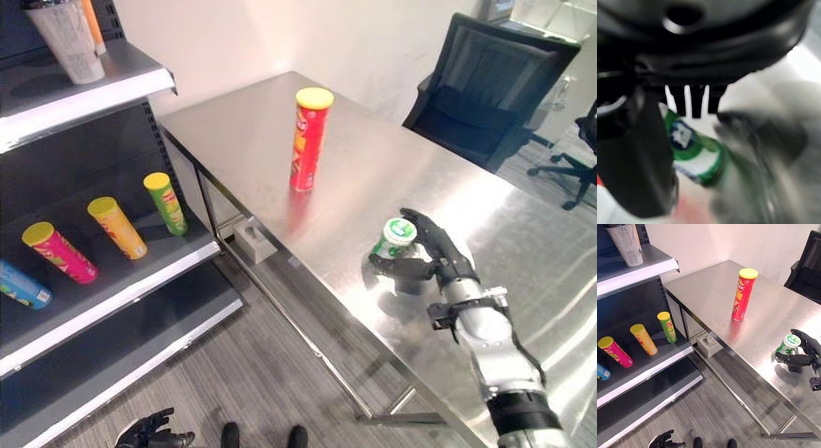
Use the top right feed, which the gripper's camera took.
the surface at <816, 111> distance from the surface at <666, 150>: 0.165 meters.
camera depth of the surface at <816, 128>: 0.160 meters.
the surface at <762, 205> camera depth: 0.134 meters.
3D dist the surface at <762, 205> to the surface at <760, 90>: 0.122 meters.
the surface at <748, 96> distance from lens: 0.185 meters.
Euclidean distance the surface at <791, 29> to the surface at <748, 96>: 0.126 meters.
the surface at <791, 29> z-depth: 0.061 meters.
